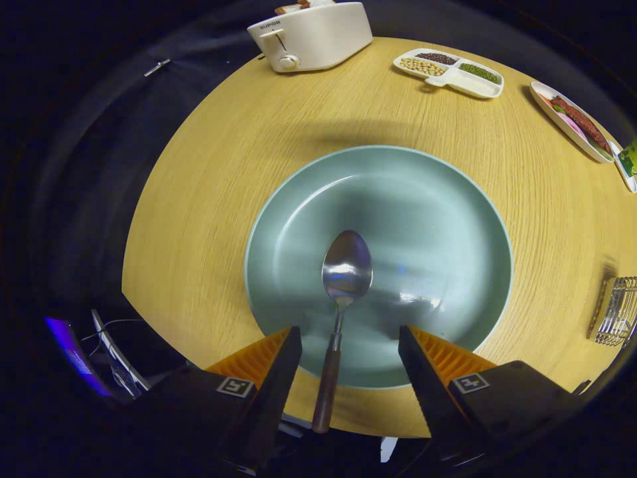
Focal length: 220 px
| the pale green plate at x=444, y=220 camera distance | 15.3 centimeters |
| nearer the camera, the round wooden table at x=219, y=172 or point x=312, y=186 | point x=312, y=186 |
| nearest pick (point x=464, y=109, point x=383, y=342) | point x=383, y=342 |
